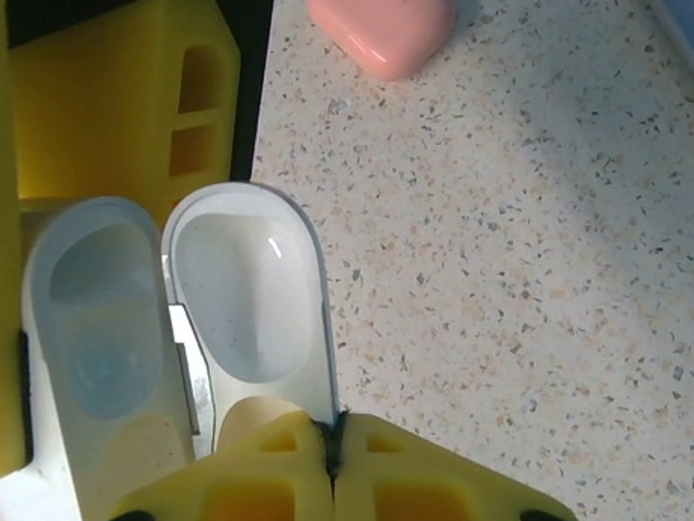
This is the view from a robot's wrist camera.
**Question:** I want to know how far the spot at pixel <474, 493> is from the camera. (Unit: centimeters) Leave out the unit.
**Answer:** 6.8

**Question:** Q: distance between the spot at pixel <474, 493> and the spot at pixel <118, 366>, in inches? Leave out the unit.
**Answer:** 1.9

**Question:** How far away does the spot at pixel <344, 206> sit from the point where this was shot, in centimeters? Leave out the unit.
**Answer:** 24.9

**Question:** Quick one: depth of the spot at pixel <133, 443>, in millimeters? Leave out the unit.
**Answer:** 82

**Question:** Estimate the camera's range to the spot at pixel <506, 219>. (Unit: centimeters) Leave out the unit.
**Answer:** 23.4

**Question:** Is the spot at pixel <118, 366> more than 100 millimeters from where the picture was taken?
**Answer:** No

